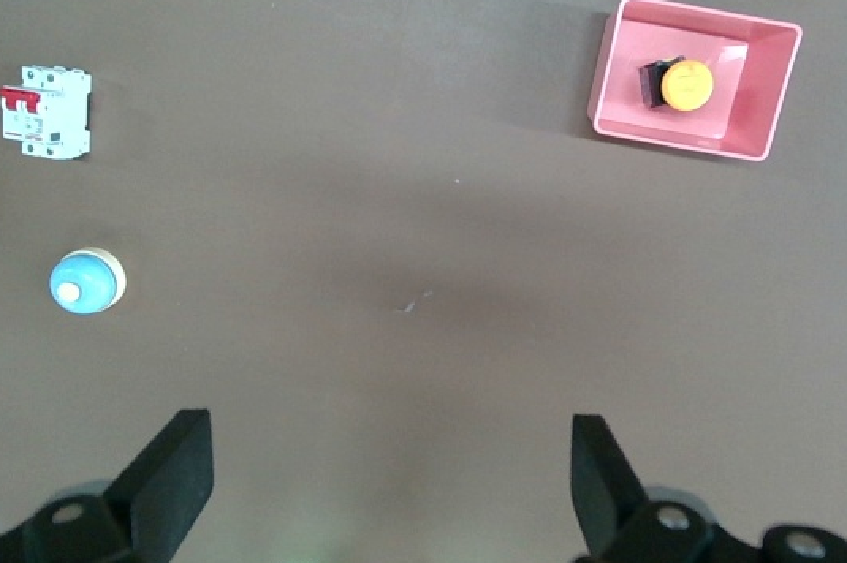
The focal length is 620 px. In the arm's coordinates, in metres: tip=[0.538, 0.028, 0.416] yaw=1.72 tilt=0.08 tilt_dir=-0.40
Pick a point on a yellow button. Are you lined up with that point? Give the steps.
Yellow button: at (689, 84)
Going straight down, the gripper lands at: (439, 189)
Offset right in the image ≈ 0.195 m
Offset up in the image ≈ 0.093 m
Image right, in the arm's axes = (cos(yaw), sin(yaw)) = (cos(1.72), sin(1.72)) = (-0.149, 0.989)
Image up, in the arm's axes = (-sin(yaw), cos(yaw)) = (-0.989, -0.149)
Move = offset right · image right + offset up · image up = 0.195 · (-0.149, 0.989) + 0.093 · (-0.989, -0.149) = (-0.121, 0.179) m
Goal = tip + move = (0.538, 0.028) + (-0.121, 0.179) = (0.417, 0.207) m
Length of the move = √((-0.121)² + 0.179²) = 0.216 m
Lined up (within 0.02 m)? 0.216 ≥ 0.02, so no
